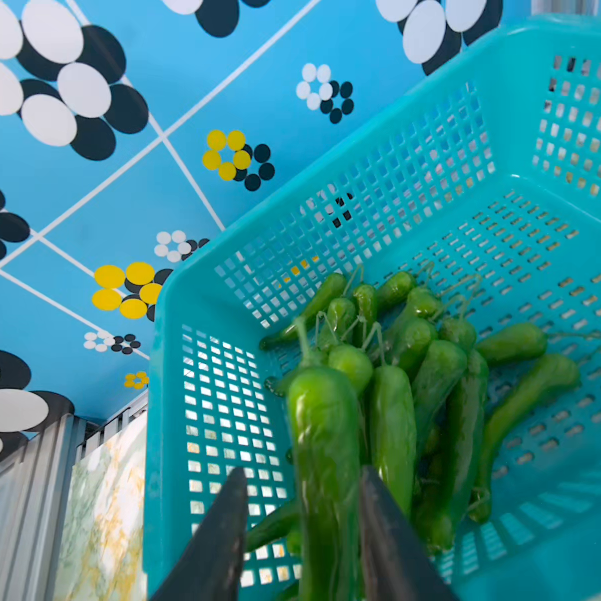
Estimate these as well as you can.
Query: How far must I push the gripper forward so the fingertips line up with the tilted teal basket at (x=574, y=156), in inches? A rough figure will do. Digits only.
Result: 8
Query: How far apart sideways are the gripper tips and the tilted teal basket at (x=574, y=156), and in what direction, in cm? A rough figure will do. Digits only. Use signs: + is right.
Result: 21
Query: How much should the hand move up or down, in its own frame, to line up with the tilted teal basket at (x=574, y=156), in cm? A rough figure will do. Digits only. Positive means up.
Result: 6
